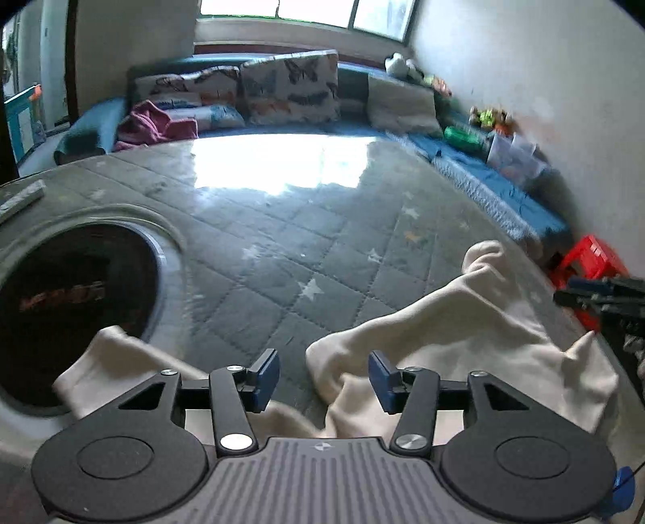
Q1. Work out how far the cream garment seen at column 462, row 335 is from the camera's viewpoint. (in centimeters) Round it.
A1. About 24 cm.

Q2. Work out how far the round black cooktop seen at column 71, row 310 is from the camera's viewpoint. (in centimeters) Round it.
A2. About 20 cm.

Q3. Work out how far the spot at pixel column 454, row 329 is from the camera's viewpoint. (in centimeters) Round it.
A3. About 24 cm.

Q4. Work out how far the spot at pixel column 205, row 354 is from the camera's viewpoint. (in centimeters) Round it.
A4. About 21 cm.

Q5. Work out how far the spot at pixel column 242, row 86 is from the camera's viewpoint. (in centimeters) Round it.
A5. About 137 cm.

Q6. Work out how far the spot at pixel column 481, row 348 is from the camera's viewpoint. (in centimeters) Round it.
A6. About 24 cm.

